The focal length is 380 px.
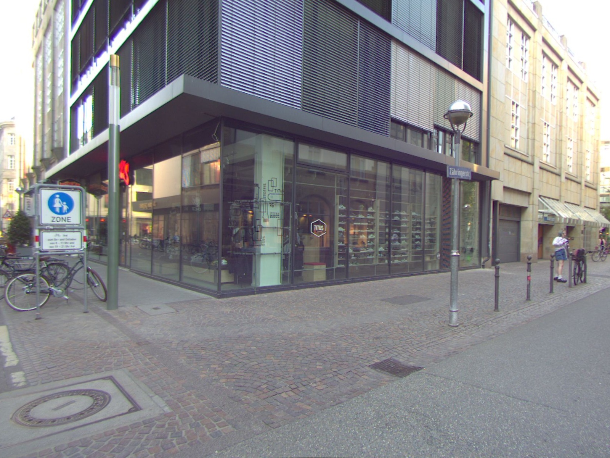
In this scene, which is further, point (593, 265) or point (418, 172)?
point (593, 265)

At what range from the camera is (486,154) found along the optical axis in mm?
17105

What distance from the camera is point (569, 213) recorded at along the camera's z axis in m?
23.4

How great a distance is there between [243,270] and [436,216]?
8.68 metres

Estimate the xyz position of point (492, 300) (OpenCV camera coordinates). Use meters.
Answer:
(3.97, 1.46, 7.85)

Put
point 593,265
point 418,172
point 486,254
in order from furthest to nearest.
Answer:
point 593,265, point 486,254, point 418,172

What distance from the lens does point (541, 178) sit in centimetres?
2272

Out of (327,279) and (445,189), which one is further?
(445,189)

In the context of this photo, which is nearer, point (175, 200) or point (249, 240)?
point (249, 240)

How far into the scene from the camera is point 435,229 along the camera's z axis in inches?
576

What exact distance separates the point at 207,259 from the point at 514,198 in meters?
17.6

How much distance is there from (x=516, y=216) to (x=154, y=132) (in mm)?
20060

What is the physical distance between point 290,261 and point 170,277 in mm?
3210

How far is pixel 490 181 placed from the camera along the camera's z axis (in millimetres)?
17613

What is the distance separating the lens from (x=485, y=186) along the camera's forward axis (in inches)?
661

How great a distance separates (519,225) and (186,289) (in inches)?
790

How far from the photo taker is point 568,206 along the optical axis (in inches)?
989

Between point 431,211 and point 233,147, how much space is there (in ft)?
27.5

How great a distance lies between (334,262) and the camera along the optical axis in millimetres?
10839

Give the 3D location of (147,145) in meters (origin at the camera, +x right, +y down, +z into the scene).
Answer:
(-4.76, -2.40, 11.52)

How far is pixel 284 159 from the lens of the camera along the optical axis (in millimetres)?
9385

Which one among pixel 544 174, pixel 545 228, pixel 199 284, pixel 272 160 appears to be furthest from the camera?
pixel 545 228

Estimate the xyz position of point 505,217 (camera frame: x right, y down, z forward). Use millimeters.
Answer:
(11318, -637, 20877)
